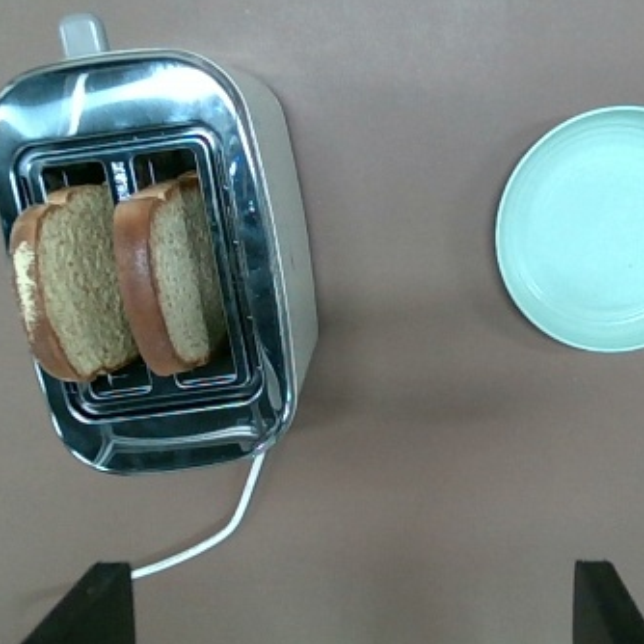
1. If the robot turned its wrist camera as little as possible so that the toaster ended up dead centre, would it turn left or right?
left
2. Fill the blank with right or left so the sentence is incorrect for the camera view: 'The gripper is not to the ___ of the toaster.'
right
